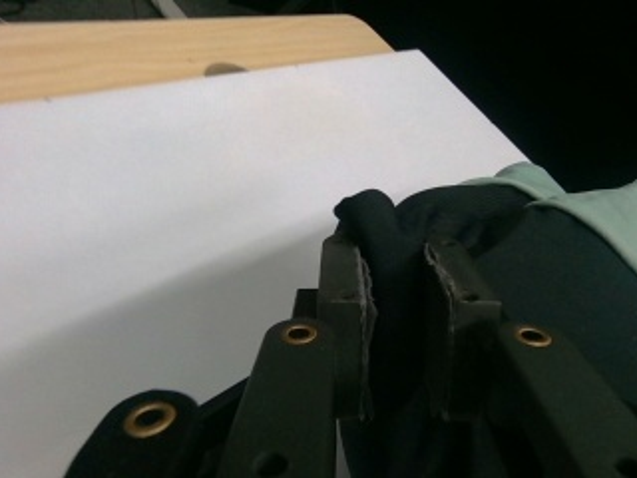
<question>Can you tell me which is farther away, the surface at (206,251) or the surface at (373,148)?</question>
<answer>the surface at (373,148)</answer>
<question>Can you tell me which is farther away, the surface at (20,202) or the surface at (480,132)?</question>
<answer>the surface at (480,132)</answer>
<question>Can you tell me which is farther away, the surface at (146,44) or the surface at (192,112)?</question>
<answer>the surface at (146,44)</answer>
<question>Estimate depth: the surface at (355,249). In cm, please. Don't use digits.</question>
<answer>nine centimetres</answer>
